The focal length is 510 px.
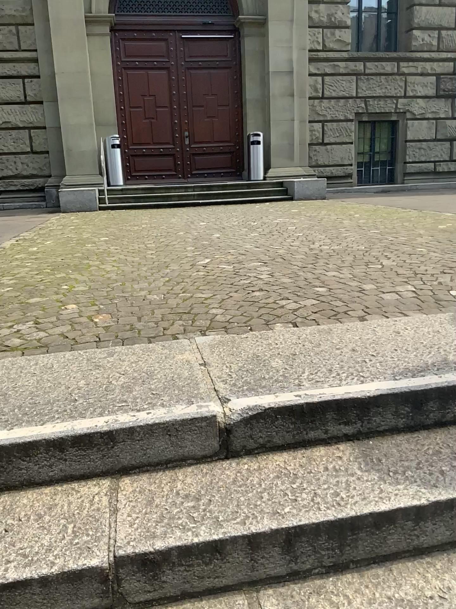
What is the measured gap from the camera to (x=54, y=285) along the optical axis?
3.31 metres

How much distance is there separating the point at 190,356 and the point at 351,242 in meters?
2.82

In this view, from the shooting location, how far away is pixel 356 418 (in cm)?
153

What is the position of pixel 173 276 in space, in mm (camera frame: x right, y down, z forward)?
(-367, -149, 3453)

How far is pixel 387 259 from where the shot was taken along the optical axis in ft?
12.0

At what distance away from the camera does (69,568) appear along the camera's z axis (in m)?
1.12

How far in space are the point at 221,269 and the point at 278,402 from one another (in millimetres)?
2173

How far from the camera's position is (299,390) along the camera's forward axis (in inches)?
63.8

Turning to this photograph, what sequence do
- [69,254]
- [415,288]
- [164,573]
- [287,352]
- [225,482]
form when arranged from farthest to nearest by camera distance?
[69,254], [415,288], [287,352], [225,482], [164,573]

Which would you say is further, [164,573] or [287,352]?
[287,352]

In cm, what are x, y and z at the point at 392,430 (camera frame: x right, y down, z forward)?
(51, 41, 157)

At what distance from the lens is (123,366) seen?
1.90 meters

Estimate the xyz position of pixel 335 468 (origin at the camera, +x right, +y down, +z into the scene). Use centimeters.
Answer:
(31, 49, 144)

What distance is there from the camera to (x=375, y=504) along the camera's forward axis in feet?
4.21

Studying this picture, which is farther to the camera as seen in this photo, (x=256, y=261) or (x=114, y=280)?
(x=256, y=261)

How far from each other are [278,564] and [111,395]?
0.75 metres

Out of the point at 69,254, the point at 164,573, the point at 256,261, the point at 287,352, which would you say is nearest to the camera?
the point at 164,573

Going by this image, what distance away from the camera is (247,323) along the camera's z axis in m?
2.36

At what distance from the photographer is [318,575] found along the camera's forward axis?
1.23m

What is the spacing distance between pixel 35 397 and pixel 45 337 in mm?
636

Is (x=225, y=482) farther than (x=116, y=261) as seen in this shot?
No

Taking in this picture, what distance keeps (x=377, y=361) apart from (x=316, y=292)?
1.07 metres

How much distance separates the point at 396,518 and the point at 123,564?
66cm
